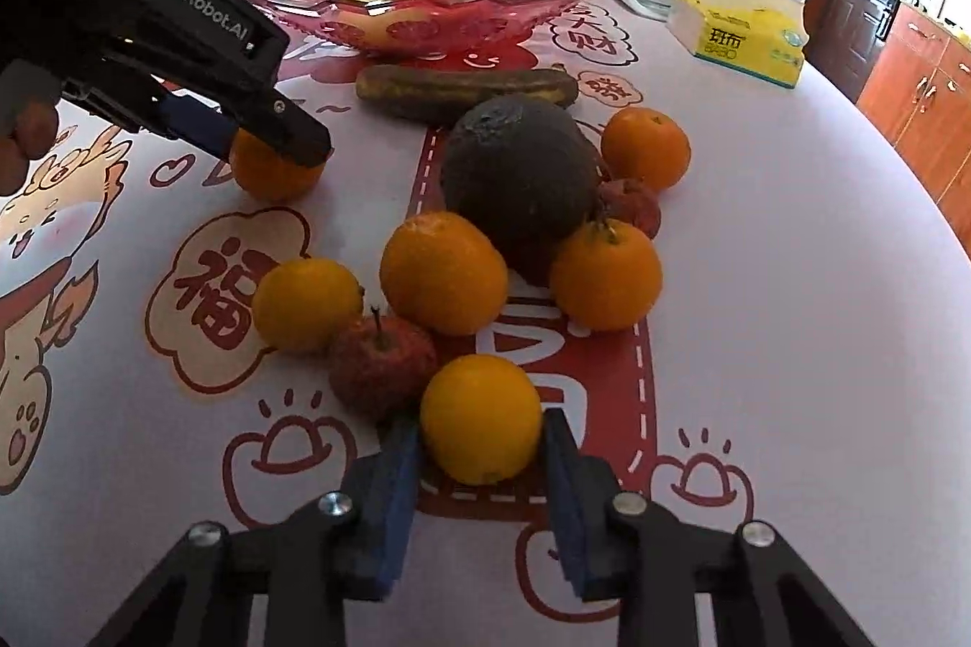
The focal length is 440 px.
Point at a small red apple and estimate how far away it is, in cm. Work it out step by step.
Pixel: (384, 361)
Edge pixels: (352, 409), (406, 321)
Size in pixels = sqrt((406 - 352)^2 + (409 - 321)^2) = 103 px
True size: about 2.9 cm
Depth = focal length * true size / size in pixels = 440 * 2.9 / 103 = 12.4 cm
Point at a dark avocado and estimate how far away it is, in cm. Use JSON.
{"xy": [520, 169], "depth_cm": 13.2}
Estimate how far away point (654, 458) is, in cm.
12.7
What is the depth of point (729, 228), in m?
0.196
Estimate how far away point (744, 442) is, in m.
0.131
